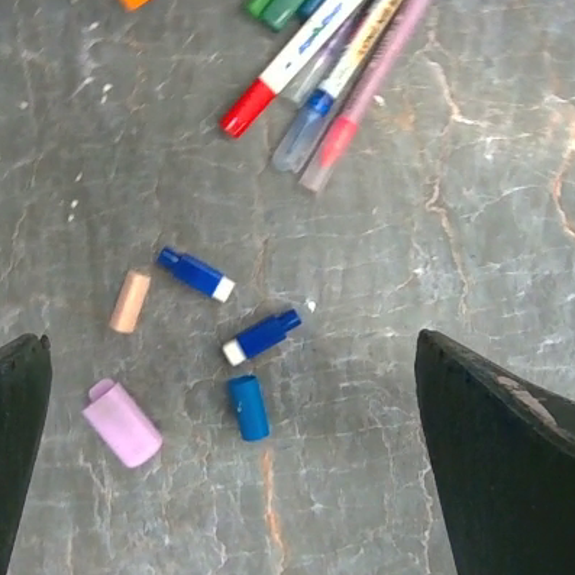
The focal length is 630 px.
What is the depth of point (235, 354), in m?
0.315
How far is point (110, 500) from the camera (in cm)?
33.0
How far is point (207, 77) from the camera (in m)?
0.316
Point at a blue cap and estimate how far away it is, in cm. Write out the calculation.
Pixel: (244, 387)
Edges: (241, 377), (256, 439)
Apparent size = √((256 − 241)² + (439 − 377)²) = 64 px
Real size ≈ 3.3 cm
Distance from the camera = focal length × real size ÷ apparent size = 630 × 3.3 ÷ 64 = 32.5 cm
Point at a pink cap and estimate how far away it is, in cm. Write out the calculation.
Pixel: (115, 416)
Edges: (102, 438), (137, 408)
Apparent size = √((137 − 102)² + (438 − 408)²) = 46 px
Real size ≈ 2.3 cm
Distance from the camera = focal length × real size ÷ apparent size = 630 × 2.3 ÷ 46 = 31.5 cm
